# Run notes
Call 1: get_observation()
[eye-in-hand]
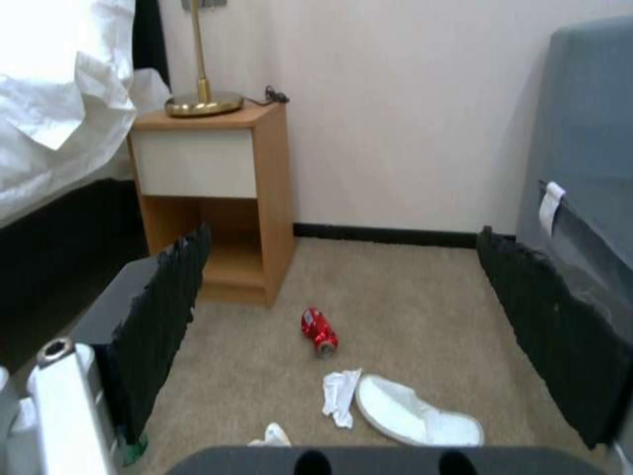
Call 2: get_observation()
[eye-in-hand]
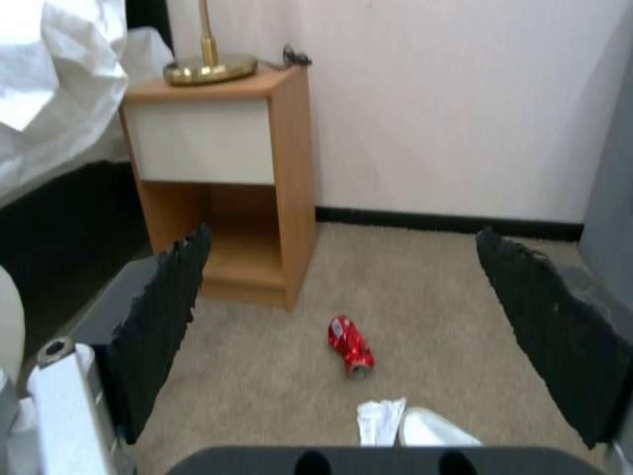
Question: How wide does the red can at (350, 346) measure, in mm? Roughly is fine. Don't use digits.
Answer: sixty-five millimetres

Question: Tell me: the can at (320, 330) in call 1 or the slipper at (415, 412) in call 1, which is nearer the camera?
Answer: the slipper

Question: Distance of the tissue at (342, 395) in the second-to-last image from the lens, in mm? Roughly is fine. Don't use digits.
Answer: seven hundred forty-eight millimetres

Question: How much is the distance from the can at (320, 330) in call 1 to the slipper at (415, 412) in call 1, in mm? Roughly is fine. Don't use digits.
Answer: two hundred ninety-one millimetres

